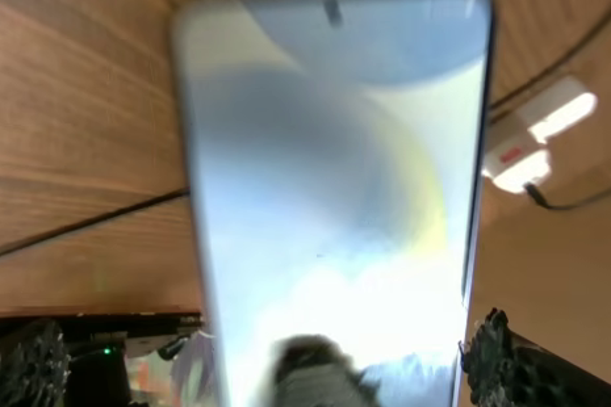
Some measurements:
Would the socket near 531,133 have to shift left in the image to move horizontally toward the phone near 334,180?
yes
In a camera coordinate system whose z axis points into the scene, would the socket near 531,133 sit at a lower z than the phone near 334,180?
no
From which side should air be blown at the socket near 531,133 to move it toward the photo's middle, right or left?
right
Which fits the blank to make this true, closer to or farther from: 'the phone near 334,180 is ___ the camera than the socket near 531,133'?
closer to
